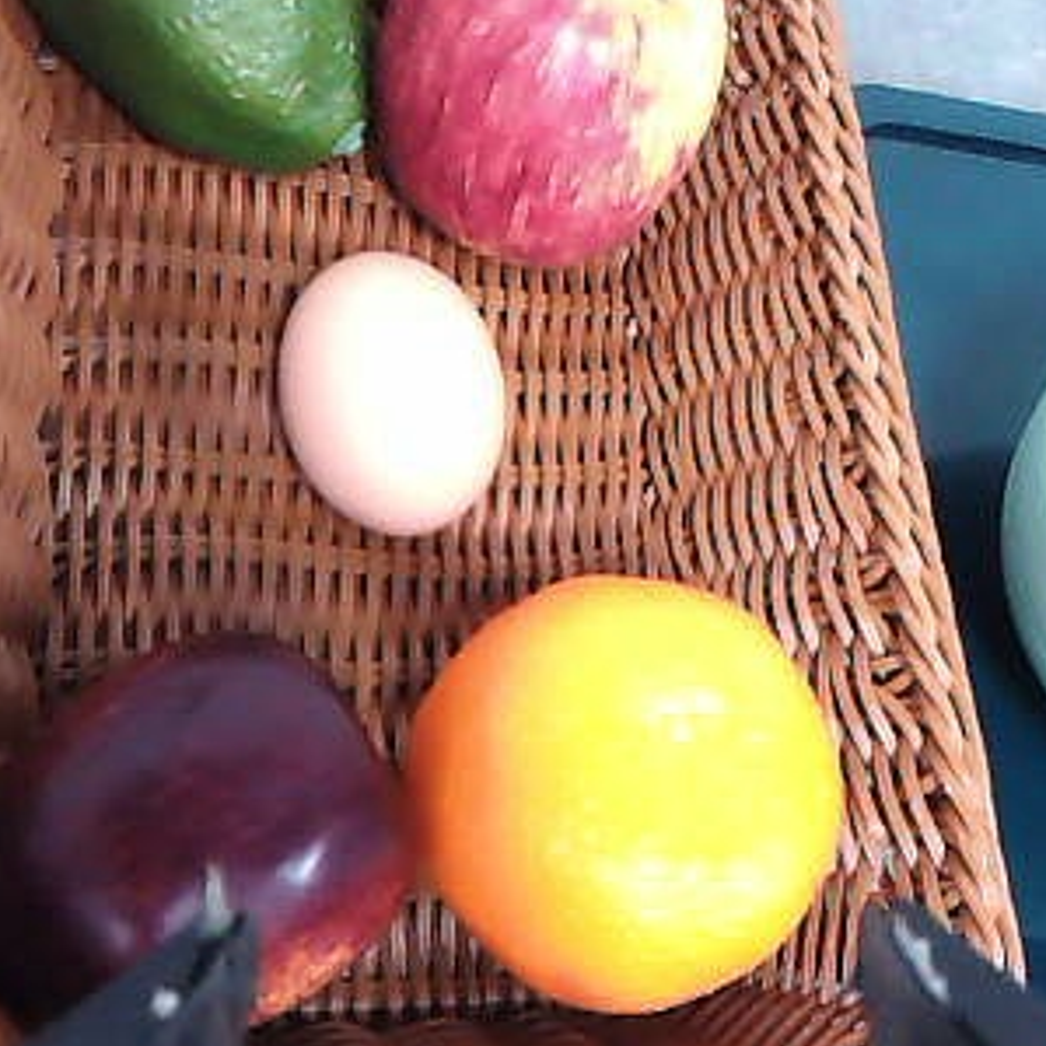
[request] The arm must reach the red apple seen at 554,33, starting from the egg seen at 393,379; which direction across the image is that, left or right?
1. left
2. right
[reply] 2
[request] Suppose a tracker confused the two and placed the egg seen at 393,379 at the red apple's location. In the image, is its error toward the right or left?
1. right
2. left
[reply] 1
